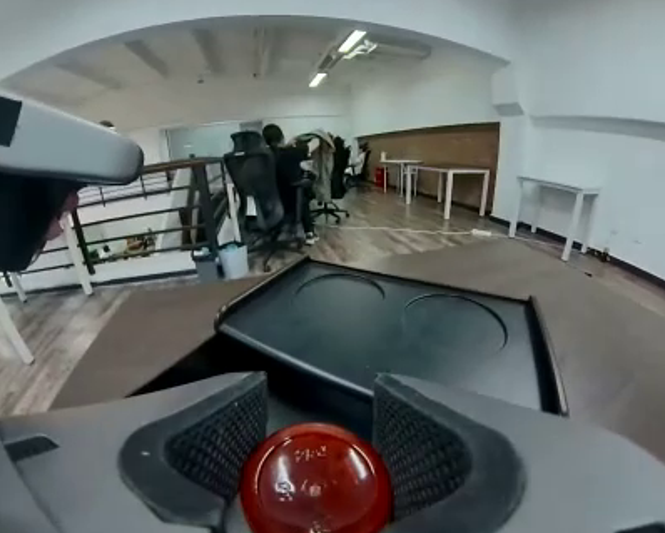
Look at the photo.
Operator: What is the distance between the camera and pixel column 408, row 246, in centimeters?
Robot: Looks like 287.4 centimeters.
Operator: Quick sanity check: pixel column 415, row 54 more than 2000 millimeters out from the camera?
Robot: yes
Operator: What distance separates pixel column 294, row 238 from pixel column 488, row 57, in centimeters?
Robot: That's roughly 347.9 centimeters.
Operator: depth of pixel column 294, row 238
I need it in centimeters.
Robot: Its depth is about 307.6 centimeters.
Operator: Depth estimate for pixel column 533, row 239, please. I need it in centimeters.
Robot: Pixel column 533, row 239 sits about 289.6 centimeters away.
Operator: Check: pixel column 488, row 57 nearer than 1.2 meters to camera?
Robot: no
